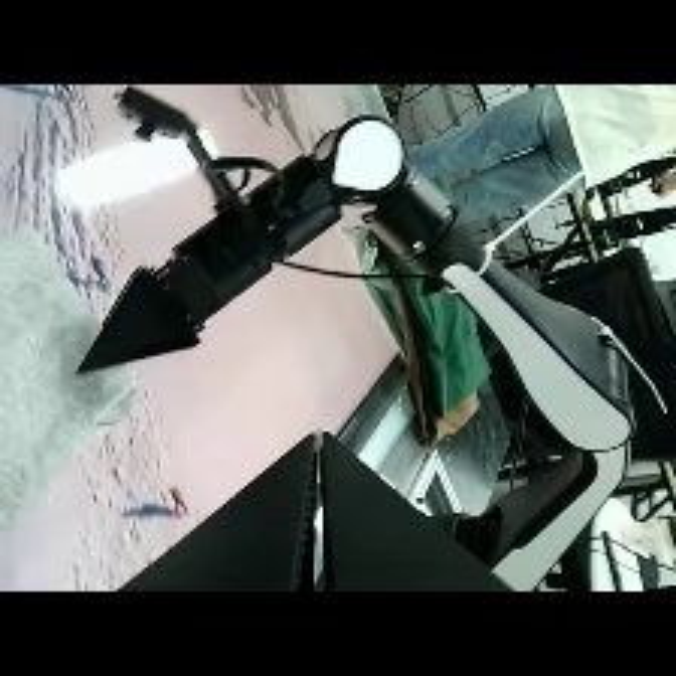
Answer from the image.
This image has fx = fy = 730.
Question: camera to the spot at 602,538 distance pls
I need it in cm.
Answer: roughly 171.9cm

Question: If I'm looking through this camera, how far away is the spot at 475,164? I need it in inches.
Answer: roughly 88.7in

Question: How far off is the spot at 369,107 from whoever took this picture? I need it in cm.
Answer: roughly 113.6cm

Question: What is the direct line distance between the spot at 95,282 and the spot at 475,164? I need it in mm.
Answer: roughly 1872mm

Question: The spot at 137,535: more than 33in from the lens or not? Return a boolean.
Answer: false

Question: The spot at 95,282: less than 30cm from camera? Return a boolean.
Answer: false

